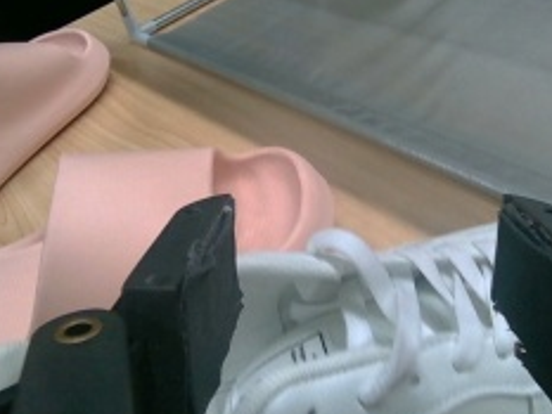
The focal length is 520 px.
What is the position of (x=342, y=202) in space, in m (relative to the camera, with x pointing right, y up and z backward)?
(0.041, 0.003, -0.309)

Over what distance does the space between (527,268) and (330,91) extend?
1.046 ft

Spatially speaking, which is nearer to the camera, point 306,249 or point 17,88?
point 306,249

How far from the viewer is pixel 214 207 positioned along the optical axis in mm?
96

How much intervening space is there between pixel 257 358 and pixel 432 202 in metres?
0.151

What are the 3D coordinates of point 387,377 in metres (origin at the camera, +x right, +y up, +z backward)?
(0.029, -0.044, -0.130)

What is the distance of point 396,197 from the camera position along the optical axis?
0.990ft

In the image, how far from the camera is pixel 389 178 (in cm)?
31.4

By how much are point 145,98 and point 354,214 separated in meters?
0.229

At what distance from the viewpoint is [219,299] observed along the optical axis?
0.280 feet

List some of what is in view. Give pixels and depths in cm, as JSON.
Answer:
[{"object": "laced sneaker", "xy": [389, 391], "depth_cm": 13.2}]

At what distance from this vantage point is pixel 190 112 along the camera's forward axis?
412 millimetres

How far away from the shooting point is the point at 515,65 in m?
0.362

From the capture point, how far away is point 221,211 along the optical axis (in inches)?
3.68

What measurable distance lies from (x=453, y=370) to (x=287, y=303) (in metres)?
0.069

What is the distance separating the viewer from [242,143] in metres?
0.369

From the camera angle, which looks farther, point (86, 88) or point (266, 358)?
point (86, 88)

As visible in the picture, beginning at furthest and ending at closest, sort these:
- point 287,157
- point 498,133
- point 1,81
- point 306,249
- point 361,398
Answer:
point 1,81
point 498,133
point 287,157
point 306,249
point 361,398
